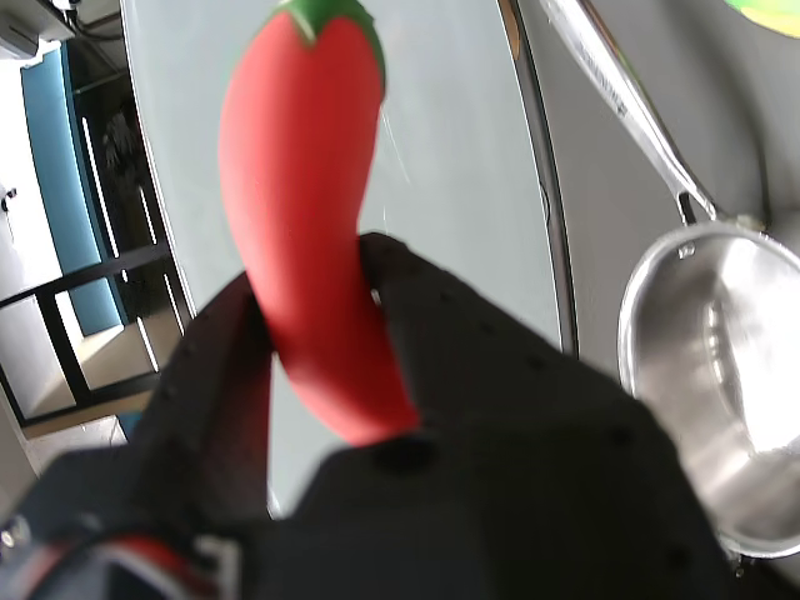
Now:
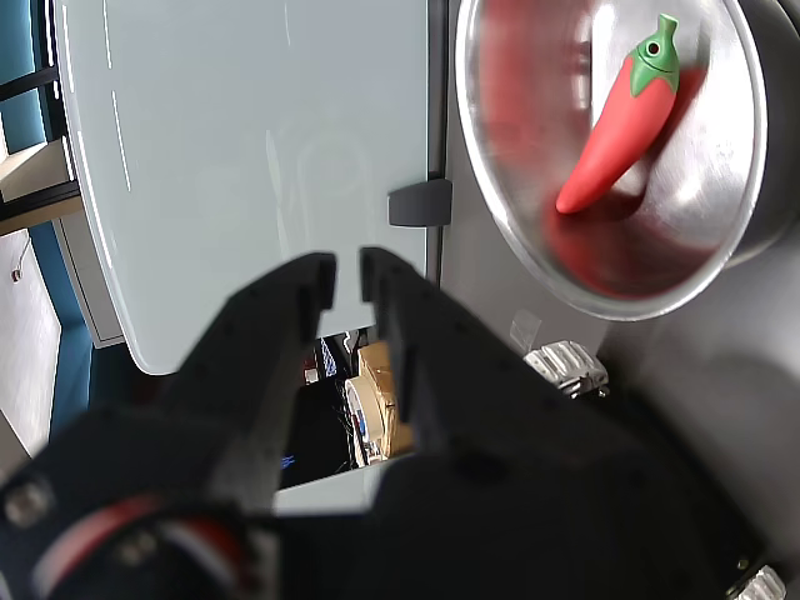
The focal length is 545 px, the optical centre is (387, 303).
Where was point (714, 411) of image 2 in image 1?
out of view
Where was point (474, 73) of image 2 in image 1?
[633, 365]
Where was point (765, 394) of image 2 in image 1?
out of view
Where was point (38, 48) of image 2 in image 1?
[99, 232]
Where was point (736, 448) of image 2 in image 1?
out of view
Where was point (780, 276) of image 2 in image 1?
out of view
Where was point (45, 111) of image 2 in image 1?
[117, 296]
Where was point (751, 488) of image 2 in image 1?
out of view
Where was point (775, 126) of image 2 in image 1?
out of view
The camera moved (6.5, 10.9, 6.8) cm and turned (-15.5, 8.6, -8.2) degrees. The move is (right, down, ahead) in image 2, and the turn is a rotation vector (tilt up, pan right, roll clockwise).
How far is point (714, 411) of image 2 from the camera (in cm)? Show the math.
Same point in image 1: out of view, so can't triangulate
Estimated depth ≈ 28.8 cm
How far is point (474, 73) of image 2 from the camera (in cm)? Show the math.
Same point in image 1: (633, 365)
Lens distortion: too large to triangulate
Estimated depth ≈ 30.3 cm
